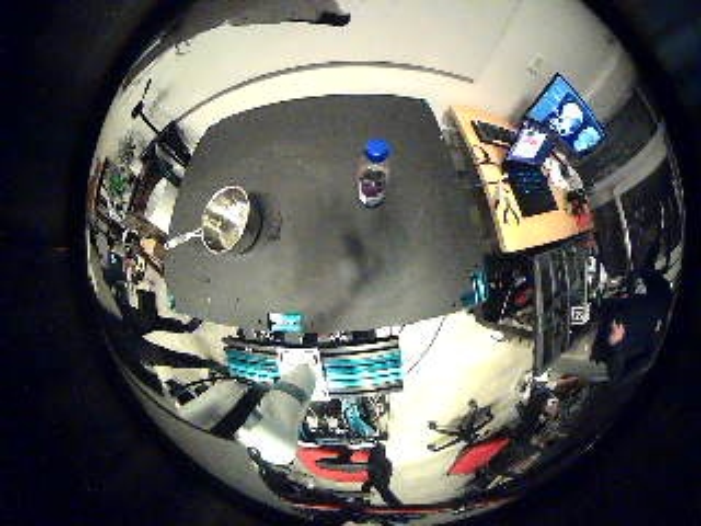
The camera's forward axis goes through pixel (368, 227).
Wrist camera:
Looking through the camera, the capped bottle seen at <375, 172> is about 12.3 inches away.
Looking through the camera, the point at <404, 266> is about 16.1 inches away.
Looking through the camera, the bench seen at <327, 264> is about 15.4 inches away.
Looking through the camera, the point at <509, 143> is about 25.4 inches away.
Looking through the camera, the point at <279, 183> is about 18.1 inches away.
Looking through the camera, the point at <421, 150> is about 21.7 inches away.
